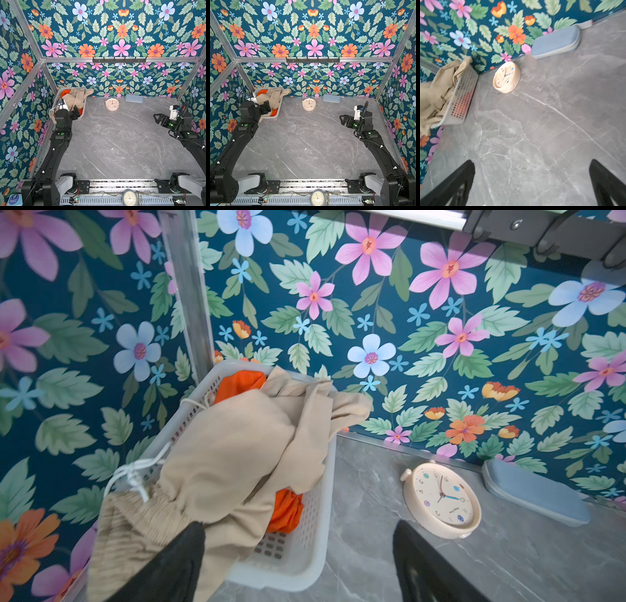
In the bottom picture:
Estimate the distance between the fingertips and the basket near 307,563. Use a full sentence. The Euclidean distance from the gripper fingertips to the basket near 307,563 is 0.196 meters.
